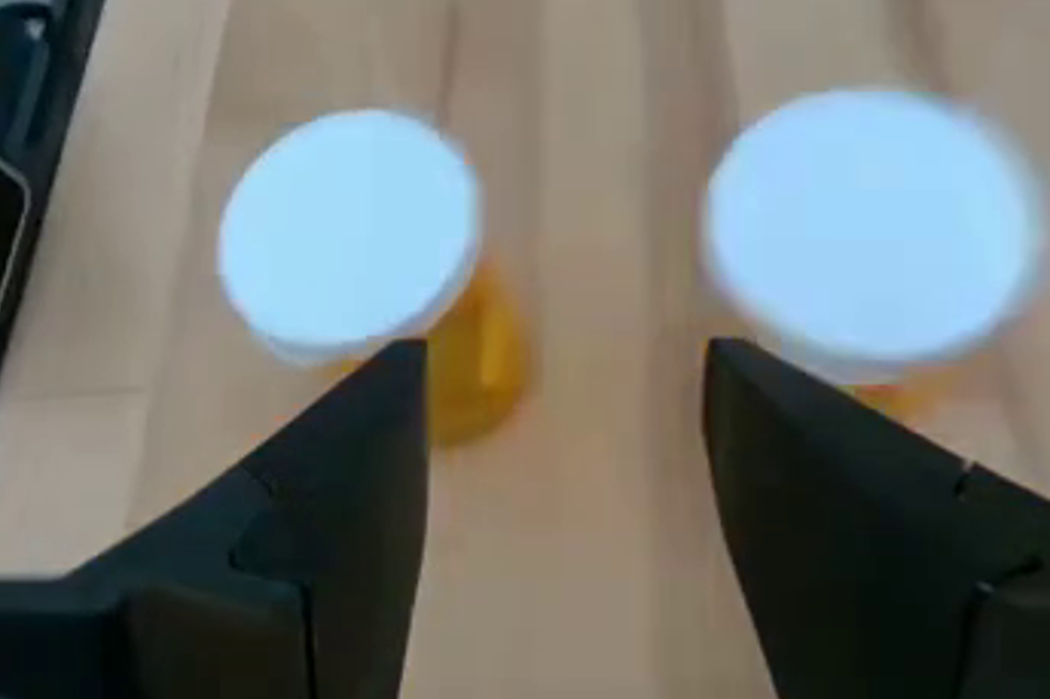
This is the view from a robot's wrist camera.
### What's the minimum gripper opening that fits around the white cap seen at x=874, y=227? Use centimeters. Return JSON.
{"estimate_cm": 4.6}

